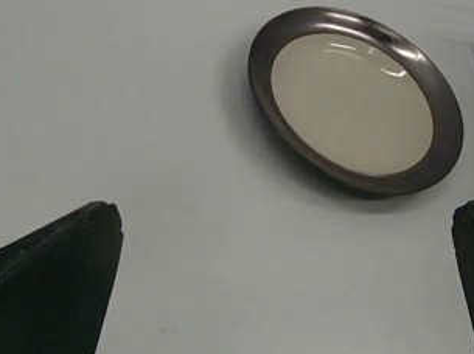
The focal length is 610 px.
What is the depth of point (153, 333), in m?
0.40
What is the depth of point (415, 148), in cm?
58.2
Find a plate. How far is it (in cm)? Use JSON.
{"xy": [348, 92], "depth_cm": 59.7}
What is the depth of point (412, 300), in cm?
49.6
